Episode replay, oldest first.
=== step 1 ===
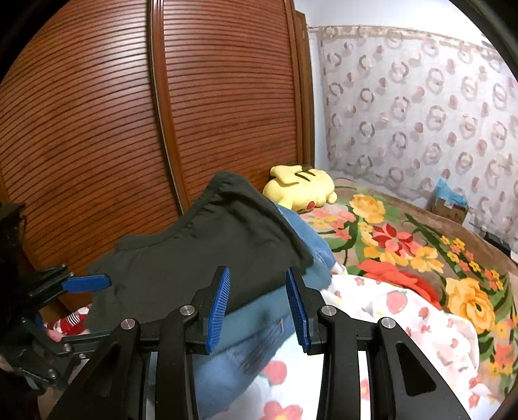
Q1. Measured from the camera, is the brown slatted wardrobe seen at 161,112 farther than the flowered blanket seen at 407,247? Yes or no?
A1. No.

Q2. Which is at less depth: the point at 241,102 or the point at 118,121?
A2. The point at 118,121.

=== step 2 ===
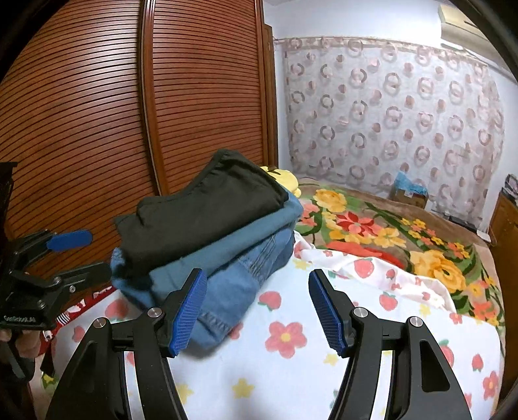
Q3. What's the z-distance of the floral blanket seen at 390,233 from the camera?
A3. 84.1 cm.

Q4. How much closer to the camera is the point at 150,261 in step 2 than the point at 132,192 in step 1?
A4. 40.0 cm.

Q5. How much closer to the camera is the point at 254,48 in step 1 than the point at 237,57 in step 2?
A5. 16.2 cm.

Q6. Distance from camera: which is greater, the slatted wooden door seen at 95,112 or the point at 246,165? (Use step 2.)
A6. The slatted wooden door seen at 95,112.

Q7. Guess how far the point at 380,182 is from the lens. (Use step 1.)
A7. 153.1 cm.

